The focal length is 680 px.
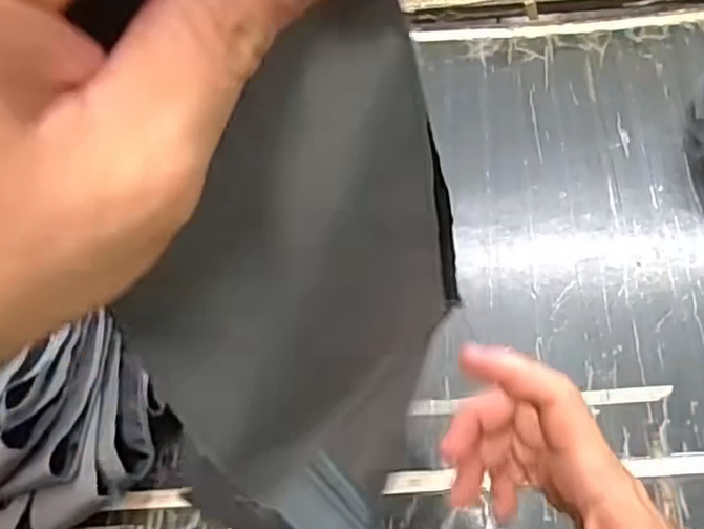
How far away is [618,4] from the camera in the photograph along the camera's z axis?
742 mm

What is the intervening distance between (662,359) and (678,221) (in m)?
0.14

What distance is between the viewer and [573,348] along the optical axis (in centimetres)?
54.6

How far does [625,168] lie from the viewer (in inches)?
24.69

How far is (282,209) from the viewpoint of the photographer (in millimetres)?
183

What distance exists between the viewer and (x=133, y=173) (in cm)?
13.3

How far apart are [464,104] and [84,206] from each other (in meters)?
0.63

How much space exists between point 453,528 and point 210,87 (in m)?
0.44

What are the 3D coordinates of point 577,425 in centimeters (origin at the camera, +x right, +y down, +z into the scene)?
(10.4, 7.3, 29.6)

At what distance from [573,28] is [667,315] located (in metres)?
0.39

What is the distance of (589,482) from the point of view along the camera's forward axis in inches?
11.35

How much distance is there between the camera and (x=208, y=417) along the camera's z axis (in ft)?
0.70

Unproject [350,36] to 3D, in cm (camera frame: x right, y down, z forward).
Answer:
(0.1, -5.6, 16.4)

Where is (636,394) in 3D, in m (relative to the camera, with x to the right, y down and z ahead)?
(0.230, 0.104, 0.514)

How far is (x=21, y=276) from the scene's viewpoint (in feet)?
0.43

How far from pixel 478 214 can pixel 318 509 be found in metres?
0.41

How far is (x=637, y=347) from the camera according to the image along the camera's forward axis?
1.746 ft
